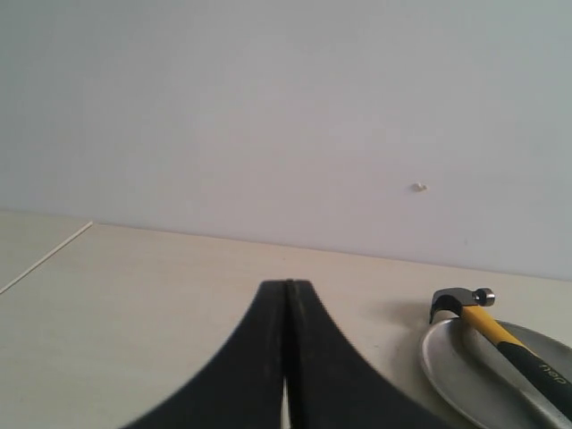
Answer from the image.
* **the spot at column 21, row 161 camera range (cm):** 70.4
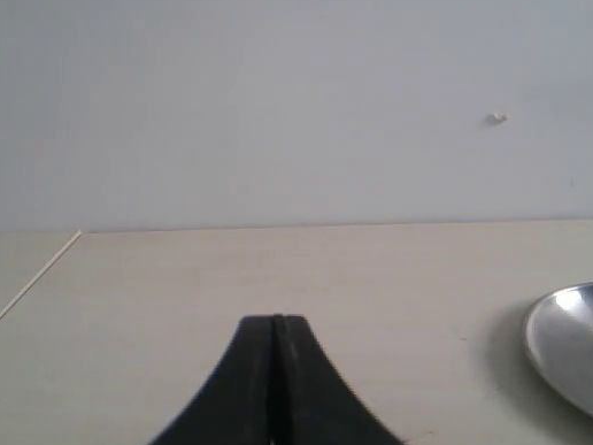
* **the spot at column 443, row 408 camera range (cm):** 41.7
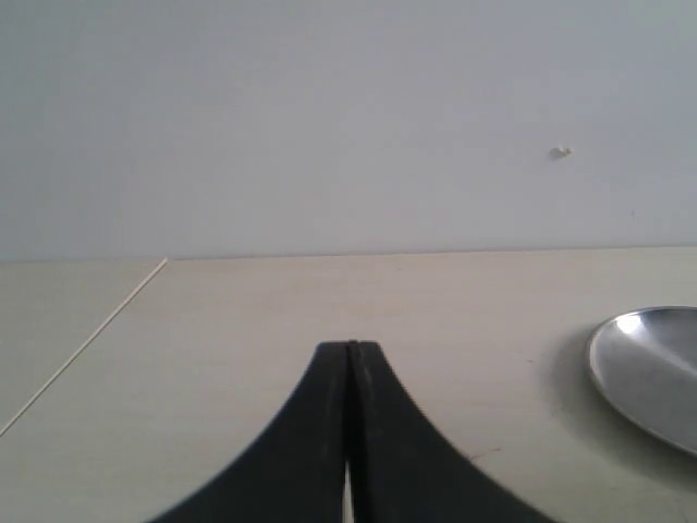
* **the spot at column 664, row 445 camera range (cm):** 37.9
